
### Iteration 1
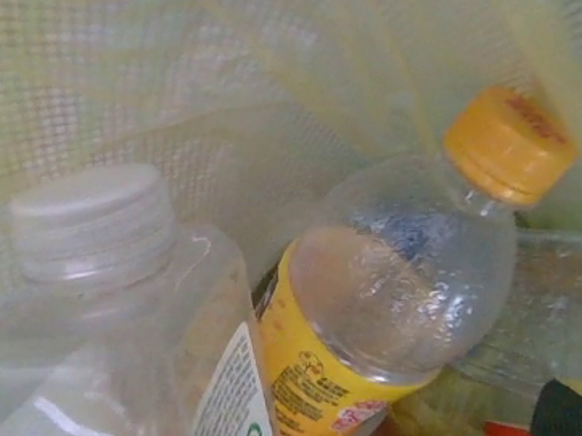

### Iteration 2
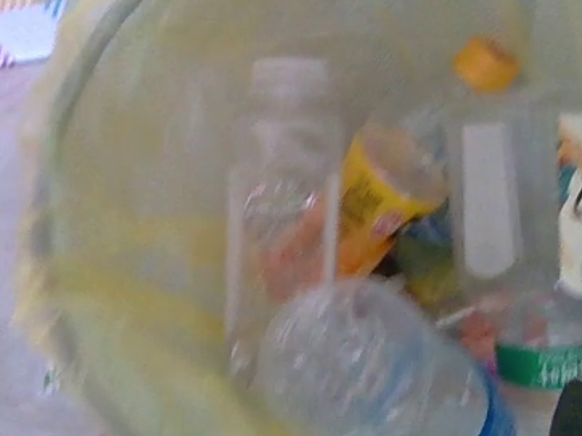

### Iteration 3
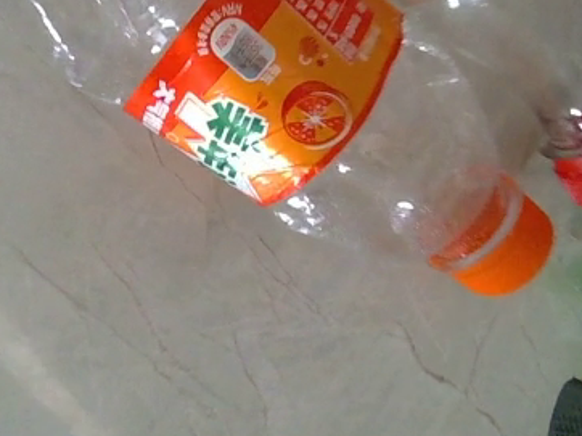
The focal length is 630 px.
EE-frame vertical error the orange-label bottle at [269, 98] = 30 millimeters up
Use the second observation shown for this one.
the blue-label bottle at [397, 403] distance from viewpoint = 213 millimeters
